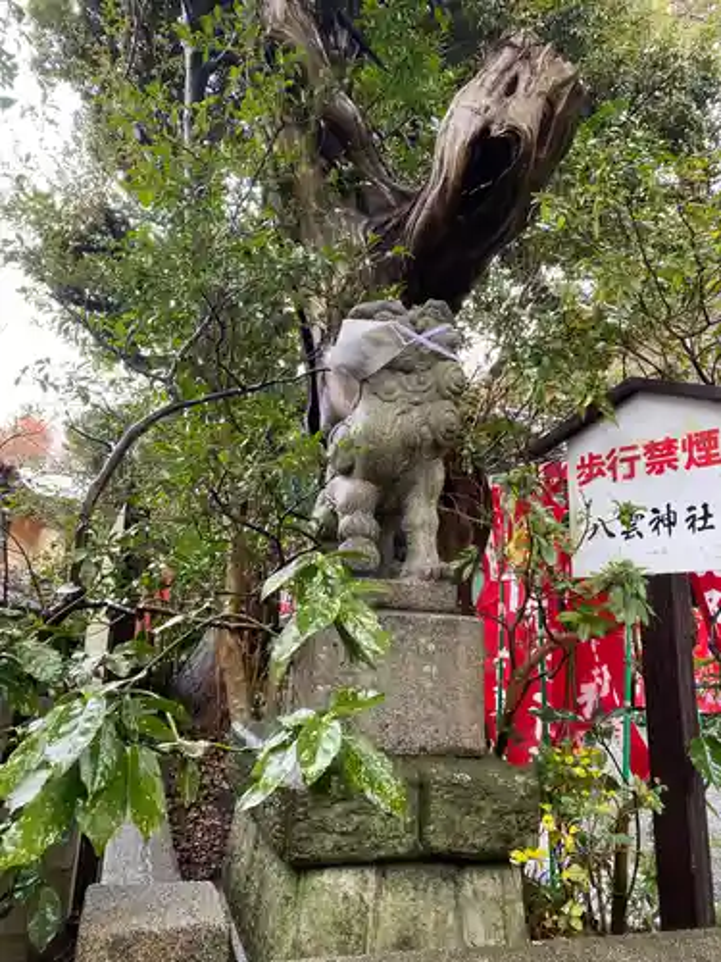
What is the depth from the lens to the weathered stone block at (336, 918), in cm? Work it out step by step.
Edge pixels: (334, 868), (334, 956)
Actual size across the view ≈ 24.8 cm
Apparent size = 956 - 868 = 88 px
Focal length ≈ 660 px
Depth = focal length · actual size / apparent size = 660 · 24.8 / 88 = 186.0 cm
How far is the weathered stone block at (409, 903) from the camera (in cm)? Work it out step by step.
Edge pixels: (369, 936), (460, 936)
Actual size across the view ≈ 26.6 cm
Apparent size = 460 - 369 = 91 px
Depth = focal length · actual size / apparent size = 660 · 26.6 / 91 = 192.9 cm
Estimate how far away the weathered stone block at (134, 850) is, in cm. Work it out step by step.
Edge pixels: (100, 873), (180, 873)
Actual size across the view ≈ 32.2 cm
Apparent size = 180 - 100 = 80 px
Depth = focal length · actual size / apparent size = 660 · 32.2 / 80 = 265.7 cm
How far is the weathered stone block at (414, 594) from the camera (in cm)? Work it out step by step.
Edge pixels: (372, 594), (457, 598)
Actual size across the view ≈ 30.2 cm
Apparent size = √((457 - 372)² + (598 - 594)²) = 85 px
Depth = focal length · actual size / apparent size = 660 · 30.2 / 85 = 234.5 cm
